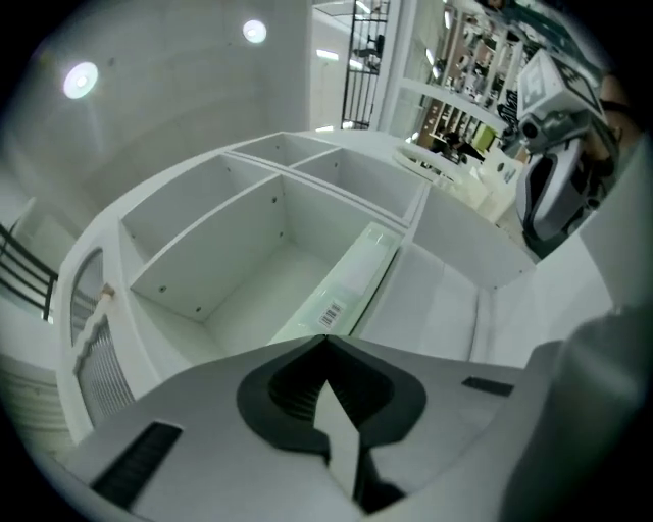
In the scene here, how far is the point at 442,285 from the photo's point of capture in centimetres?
49.2

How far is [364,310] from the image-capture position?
16.9 cm

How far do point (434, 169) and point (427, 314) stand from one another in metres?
1.40

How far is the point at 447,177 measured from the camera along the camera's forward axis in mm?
1104

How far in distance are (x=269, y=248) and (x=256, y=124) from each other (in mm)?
4955

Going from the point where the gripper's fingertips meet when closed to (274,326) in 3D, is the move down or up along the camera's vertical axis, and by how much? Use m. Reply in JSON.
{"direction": "down", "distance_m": 0.116}

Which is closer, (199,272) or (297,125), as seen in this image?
(199,272)

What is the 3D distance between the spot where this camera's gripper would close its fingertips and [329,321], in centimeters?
3.8

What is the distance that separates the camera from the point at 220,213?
25.5 centimetres

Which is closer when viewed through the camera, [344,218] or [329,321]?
[329,321]

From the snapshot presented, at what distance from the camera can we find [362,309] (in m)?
0.16

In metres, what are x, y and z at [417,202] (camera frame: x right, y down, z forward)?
(0.214, -0.134, 0.316)

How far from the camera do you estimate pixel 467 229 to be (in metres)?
0.41

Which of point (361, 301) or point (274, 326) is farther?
point (274, 326)

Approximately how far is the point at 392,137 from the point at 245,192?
7.179ft

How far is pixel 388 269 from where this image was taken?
0.686 feet

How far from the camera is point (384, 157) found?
3.420ft

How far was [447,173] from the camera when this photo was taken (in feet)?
3.55

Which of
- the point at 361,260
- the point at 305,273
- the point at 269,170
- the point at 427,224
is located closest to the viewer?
the point at 361,260

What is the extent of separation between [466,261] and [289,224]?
0.67m

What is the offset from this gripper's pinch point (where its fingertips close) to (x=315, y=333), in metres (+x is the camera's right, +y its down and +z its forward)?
(-0.018, 0.021, 0.035)

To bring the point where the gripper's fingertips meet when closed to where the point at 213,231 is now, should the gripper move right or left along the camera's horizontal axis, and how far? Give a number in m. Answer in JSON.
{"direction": "left", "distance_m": 0.227}

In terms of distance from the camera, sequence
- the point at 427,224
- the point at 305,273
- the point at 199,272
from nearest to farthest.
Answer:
the point at 199,272
the point at 305,273
the point at 427,224

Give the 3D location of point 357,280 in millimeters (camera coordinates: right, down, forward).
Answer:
(37, 24, 175)

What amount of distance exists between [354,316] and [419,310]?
40.5cm

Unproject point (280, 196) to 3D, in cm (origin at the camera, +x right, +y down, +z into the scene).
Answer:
(-11.7, -16.3, 36.9)

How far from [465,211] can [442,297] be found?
303mm
